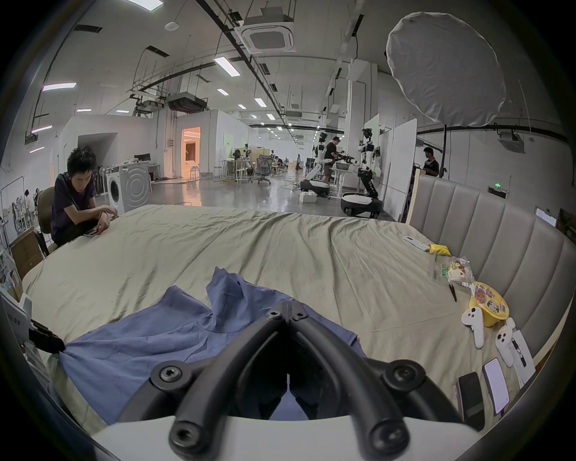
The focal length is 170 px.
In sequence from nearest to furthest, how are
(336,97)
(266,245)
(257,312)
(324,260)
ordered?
(257,312) → (324,260) → (266,245) → (336,97)

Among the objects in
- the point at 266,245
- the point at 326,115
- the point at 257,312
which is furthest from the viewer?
the point at 326,115

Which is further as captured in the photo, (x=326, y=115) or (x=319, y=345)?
(x=326, y=115)

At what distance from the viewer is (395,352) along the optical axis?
23.3 centimetres

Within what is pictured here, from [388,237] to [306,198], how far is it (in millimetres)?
2714

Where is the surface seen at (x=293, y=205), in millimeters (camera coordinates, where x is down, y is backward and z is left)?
(-474, -3191, -96)

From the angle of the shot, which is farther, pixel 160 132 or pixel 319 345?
pixel 160 132

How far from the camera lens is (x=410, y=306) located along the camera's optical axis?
343mm

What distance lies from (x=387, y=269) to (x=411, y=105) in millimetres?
8082

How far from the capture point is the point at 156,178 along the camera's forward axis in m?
5.454

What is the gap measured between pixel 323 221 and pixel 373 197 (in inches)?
89.06

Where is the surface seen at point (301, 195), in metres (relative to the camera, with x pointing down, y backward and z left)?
(-0.710, -3.400, -0.267)

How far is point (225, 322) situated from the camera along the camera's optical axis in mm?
291

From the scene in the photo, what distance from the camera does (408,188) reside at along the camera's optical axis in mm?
2132

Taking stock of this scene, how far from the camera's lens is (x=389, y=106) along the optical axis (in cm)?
473.7

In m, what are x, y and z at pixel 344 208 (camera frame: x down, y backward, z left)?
(-0.383, -2.832, -0.975)

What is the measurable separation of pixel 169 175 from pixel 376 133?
7.645 meters

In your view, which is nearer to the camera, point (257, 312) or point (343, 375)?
point (343, 375)

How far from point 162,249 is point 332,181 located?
443.5 cm

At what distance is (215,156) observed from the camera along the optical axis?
6.122 m

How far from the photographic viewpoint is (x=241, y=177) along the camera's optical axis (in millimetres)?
5564

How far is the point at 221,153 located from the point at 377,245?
7.316m

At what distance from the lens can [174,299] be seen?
306mm
